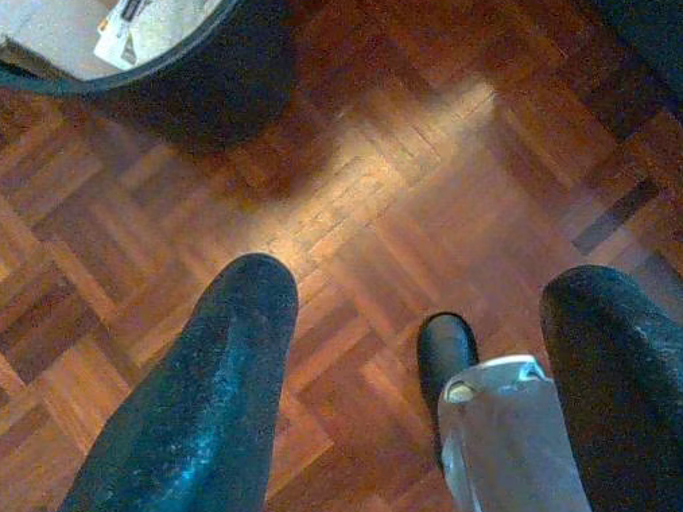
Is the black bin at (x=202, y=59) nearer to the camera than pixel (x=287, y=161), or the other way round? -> It's the black bin at (x=202, y=59).
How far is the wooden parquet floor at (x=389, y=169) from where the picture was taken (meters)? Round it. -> The wooden parquet floor at (x=389, y=169) sits about 0.66 meters away.
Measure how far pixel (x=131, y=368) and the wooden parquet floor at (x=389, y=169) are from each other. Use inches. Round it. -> Approximately 16 inches.
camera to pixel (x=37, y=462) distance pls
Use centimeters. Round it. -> 68 centimeters.
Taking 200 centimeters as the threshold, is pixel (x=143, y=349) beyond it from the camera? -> no
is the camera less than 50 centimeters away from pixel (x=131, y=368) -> no
